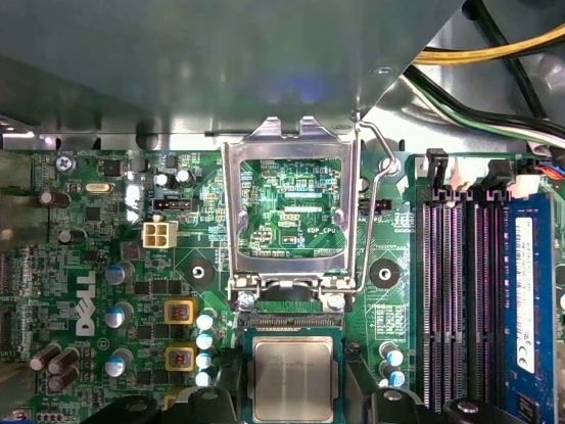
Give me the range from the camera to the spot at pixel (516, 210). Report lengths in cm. ~15cm
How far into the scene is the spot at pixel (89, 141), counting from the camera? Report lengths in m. ~0.17m
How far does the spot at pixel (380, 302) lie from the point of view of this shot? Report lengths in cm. ~16cm
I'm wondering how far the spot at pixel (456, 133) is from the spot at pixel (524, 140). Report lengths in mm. ~26mm
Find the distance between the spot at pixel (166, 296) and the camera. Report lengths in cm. ~16cm
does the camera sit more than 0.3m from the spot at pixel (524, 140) no
